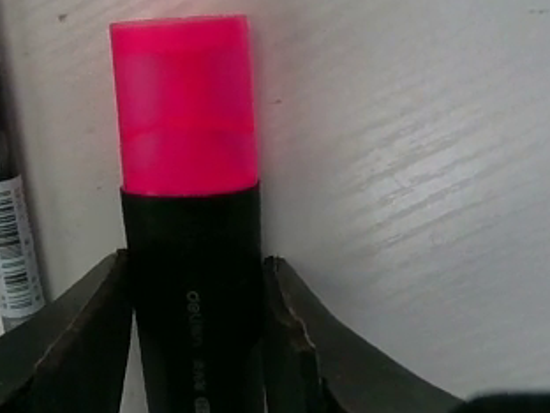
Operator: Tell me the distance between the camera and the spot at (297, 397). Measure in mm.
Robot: 77
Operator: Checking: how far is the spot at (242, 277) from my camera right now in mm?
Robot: 137
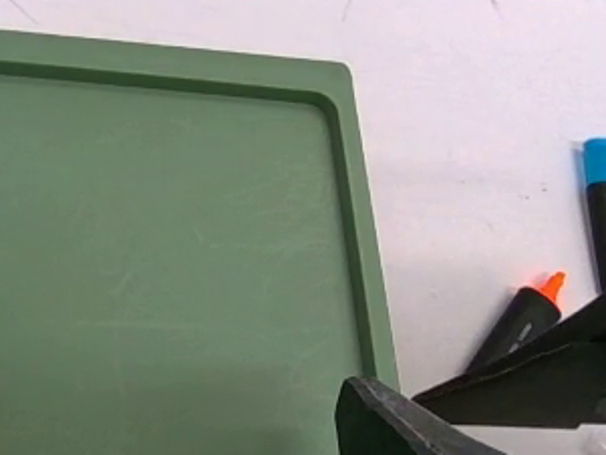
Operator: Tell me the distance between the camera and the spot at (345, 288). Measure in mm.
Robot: 185
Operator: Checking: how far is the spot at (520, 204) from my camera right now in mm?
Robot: 517
